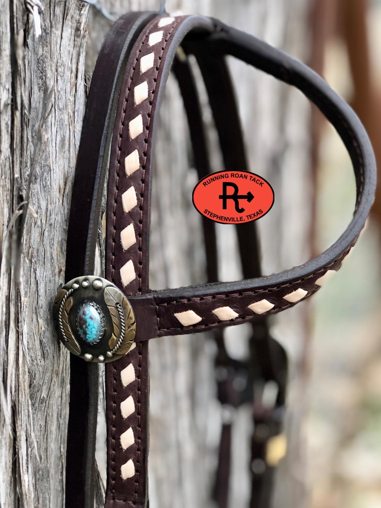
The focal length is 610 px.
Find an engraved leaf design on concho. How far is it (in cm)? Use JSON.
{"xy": [117, 323], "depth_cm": 27.1}
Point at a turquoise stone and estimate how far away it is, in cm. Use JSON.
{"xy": [90, 323], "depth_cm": 27.1}
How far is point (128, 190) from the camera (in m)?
0.277
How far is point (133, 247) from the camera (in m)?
0.276
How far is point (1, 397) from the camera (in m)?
0.260
